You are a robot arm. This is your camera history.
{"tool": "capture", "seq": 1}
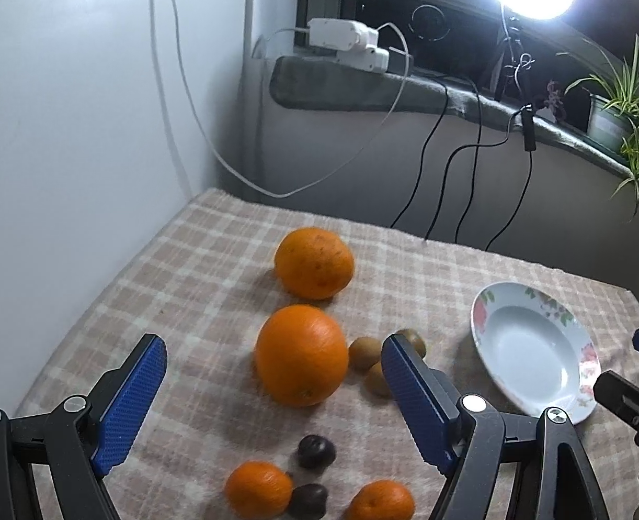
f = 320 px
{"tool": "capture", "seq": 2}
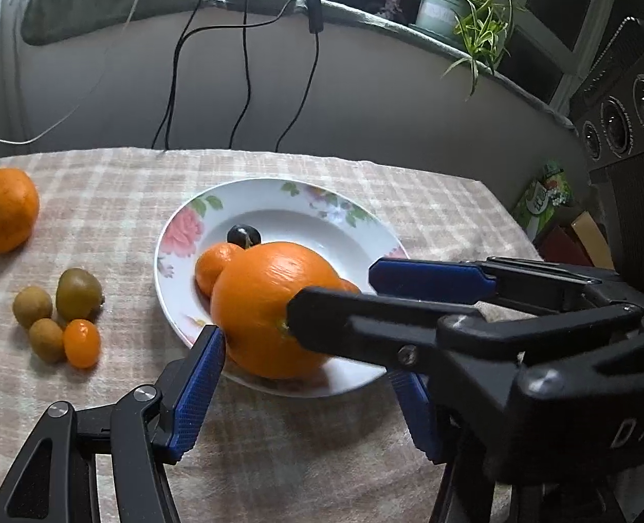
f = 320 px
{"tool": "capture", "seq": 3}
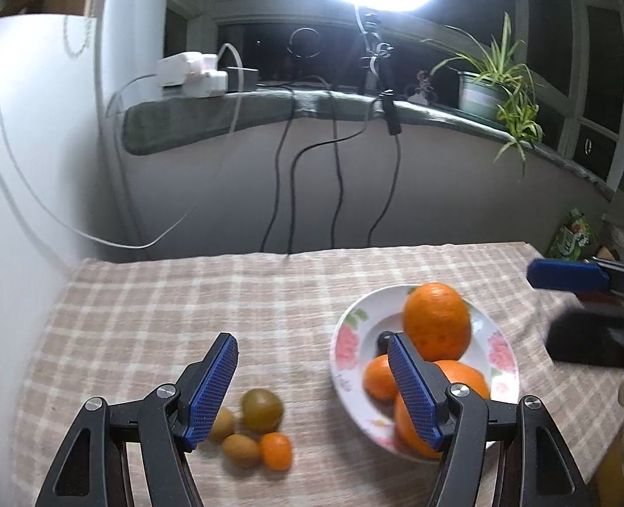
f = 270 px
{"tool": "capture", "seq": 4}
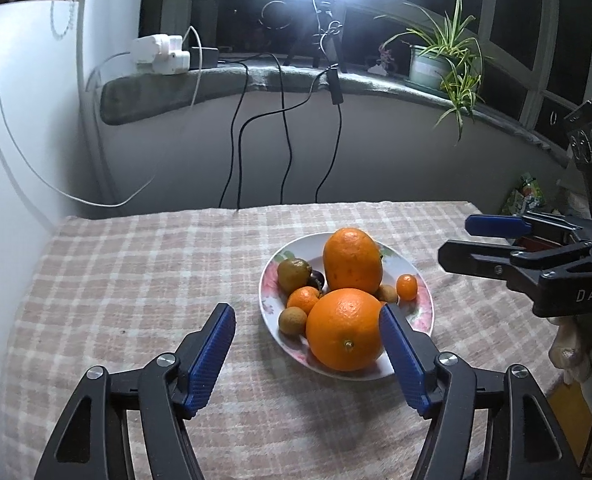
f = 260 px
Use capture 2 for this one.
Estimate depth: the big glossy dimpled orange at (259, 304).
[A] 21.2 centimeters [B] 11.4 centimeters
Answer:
[B] 11.4 centimeters
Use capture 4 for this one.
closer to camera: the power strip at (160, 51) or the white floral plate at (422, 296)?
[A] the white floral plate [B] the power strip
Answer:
[A] the white floral plate
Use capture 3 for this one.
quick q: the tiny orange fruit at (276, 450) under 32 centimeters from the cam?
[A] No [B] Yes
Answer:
[B] Yes
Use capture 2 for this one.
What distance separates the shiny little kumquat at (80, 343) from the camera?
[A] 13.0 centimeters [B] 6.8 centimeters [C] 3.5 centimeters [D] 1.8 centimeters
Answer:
[A] 13.0 centimeters
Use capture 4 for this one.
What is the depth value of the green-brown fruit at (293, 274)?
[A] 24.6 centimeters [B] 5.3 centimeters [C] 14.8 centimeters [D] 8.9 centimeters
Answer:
[A] 24.6 centimeters
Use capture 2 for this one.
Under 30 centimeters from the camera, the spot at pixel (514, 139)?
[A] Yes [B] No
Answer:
[B] No
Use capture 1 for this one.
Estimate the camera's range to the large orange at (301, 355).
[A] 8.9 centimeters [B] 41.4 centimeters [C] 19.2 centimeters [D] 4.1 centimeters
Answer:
[C] 19.2 centimeters
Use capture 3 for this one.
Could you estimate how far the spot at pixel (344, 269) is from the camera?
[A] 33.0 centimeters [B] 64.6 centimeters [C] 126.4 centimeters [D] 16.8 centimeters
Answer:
[A] 33.0 centimeters
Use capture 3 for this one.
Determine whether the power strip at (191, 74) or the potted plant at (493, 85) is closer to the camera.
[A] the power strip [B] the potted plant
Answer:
[A] the power strip
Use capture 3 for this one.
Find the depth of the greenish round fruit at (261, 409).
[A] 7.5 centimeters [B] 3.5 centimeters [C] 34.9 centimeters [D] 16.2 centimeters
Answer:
[D] 16.2 centimeters
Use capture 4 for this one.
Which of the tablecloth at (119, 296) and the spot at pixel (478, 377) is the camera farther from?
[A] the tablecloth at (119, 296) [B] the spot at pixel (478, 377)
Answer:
[A] the tablecloth at (119, 296)
